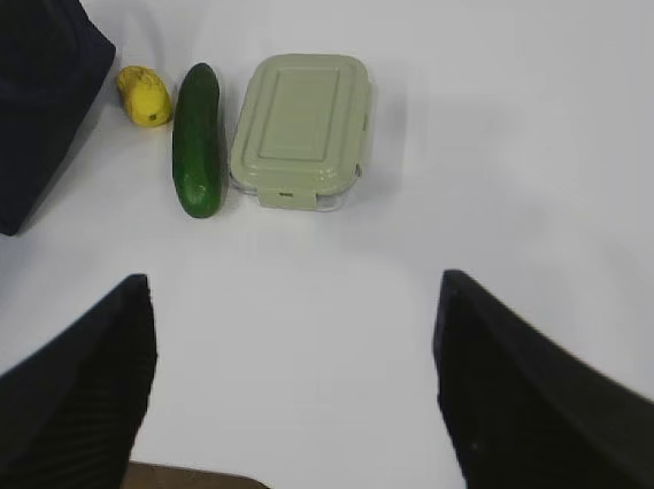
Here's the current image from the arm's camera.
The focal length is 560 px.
How much more must the gripper move forward for its fingers to be level with the lunch bag near [1, 88]? In cm, please.
Approx. 32.9 cm
Sideways distance, fingertips to the lunch bag near [1, 88]? In cm, please.
21.2 cm left
How far into the scene is the lunch box near [302, 127], counting from the camera? In cm, please.
Approx. 43.9 cm
distance camera the cucumber near [199, 139]
In cm, please.
Approx. 47.3 cm
Work out how far left or right the lemon near [146, 94] is from the claw. In cm, please.
12.3 cm left
Is the lunch box near [302, 127] left or right of the robot hand?
Right
